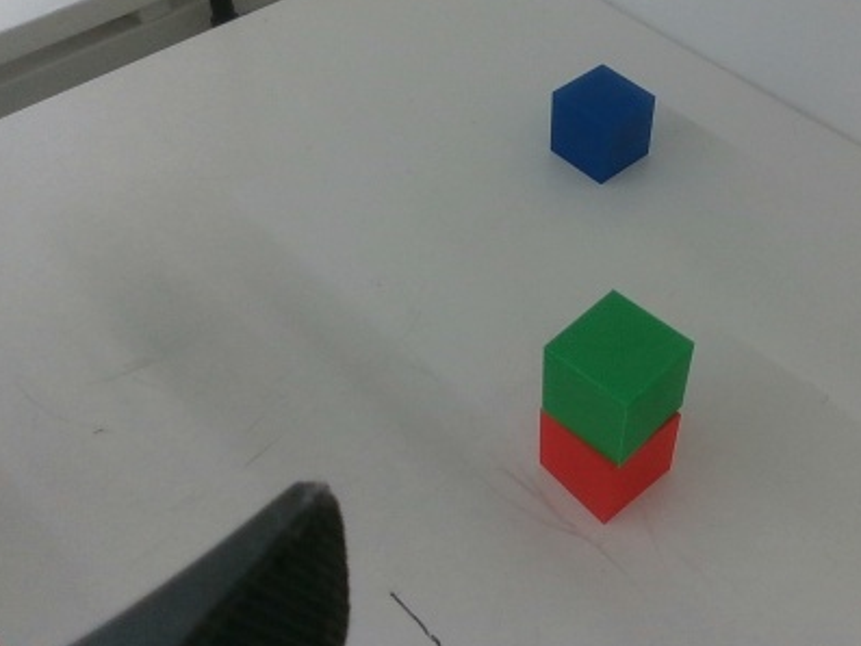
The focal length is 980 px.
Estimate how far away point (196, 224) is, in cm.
62.9
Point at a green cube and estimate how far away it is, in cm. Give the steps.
Position in the image: (617, 360)
Edge pixels: (573, 429), (656, 318)
Span in pixels = √((656 − 573)² + (429 − 318)²) = 139 px
Actual span ≈ 6.7 cm
Depth = focal length × actual span / span in pixels = 980 × 6.7 / 139 = 47.2 cm
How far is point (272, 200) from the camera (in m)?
0.647
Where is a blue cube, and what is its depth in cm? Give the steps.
Position in the image: (604, 105)
Edge pixels: (553, 93), (647, 151)
Span in pixels = √((647 − 553)² + (151 − 93)²) = 110 px
Actual span ≈ 7.9 cm
Depth = focal length × actual span / span in pixels = 980 × 7.9 / 110 = 70.4 cm
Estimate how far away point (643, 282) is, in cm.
61.4
